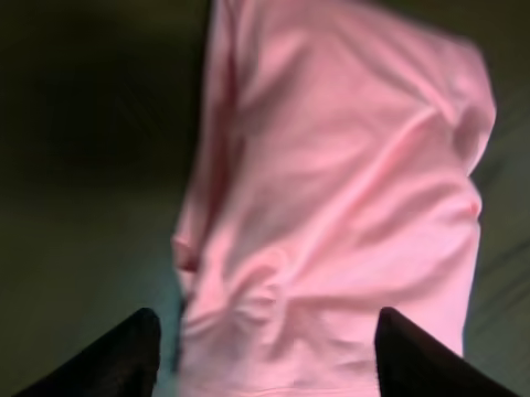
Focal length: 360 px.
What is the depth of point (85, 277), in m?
0.19
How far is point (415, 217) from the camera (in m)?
0.20
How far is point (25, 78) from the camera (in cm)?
18.7
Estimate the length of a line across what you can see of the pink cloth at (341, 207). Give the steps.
Physical size ≈ 16.9 cm
Edges: (189, 188), (477, 225)
Size in the image = √((477 − 189)² + (225 − 188)²) = 290 px
